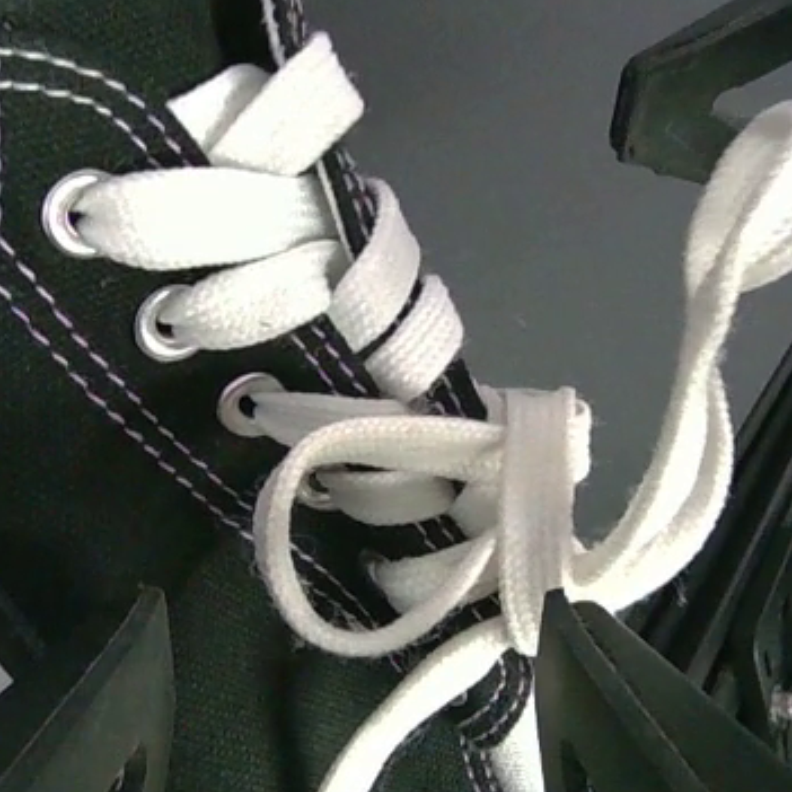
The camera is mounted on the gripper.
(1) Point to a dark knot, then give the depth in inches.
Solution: I'd need a view that shows the dark knot, and this one doesn't.
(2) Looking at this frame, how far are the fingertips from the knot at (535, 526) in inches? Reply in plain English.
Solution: 1.0 in away.
